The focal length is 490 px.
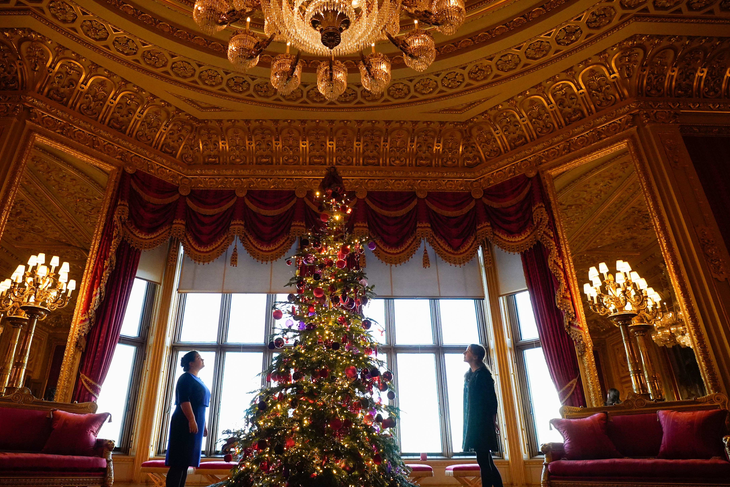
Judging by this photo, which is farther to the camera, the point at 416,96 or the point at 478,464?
the point at 416,96

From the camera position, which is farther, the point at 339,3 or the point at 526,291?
the point at 526,291

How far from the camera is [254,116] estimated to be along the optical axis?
6.23 meters

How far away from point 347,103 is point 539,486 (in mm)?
5125

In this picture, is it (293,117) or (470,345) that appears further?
(293,117)

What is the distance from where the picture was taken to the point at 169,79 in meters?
5.67

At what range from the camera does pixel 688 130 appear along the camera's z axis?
5.49 metres

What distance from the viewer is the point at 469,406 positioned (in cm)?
378

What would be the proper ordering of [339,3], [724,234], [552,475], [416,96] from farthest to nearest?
[416,96]
[724,234]
[552,475]
[339,3]

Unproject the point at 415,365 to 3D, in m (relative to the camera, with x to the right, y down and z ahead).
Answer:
(0.69, 1.69, 6.79)

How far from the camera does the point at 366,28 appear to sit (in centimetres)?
347

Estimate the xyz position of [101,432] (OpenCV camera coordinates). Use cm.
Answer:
(-323, 232, 579)

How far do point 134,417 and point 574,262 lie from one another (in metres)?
6.34

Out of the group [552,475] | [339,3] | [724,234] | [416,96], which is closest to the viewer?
[339,3]

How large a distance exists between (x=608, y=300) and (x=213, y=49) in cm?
524

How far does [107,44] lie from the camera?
5.20 meters

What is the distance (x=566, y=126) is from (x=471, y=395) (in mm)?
3739

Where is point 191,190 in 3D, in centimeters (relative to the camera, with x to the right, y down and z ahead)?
(-227, -69, 629)

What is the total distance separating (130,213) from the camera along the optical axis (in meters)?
5.75

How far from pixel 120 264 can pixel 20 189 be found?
66.5 inches

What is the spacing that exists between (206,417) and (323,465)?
9.51 ft

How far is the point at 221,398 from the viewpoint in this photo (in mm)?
6269

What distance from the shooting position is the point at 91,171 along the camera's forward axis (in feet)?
19.2
